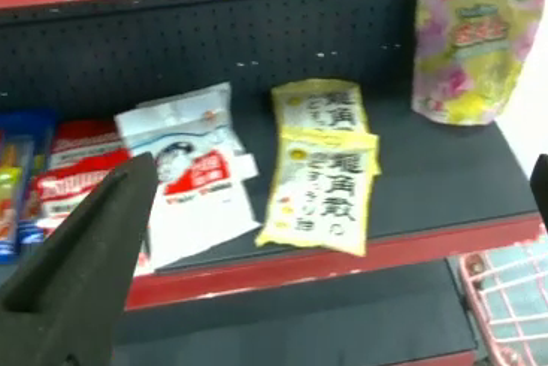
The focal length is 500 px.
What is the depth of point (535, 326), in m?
1.04
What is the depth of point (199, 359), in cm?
92.4
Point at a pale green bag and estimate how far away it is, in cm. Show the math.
Pixel: (472, 45)
Endpoints: (415, 46), (528, 52)
Apparent span = sqrt((528 - 415)**2 + (52 - 46)**2) = 113 px
Real span ~ 15.3 cm
Distance from the camera = focal length * real span / apparent span = 500 * 15.3 / 113 = 67.7 cm
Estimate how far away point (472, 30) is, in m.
0.66
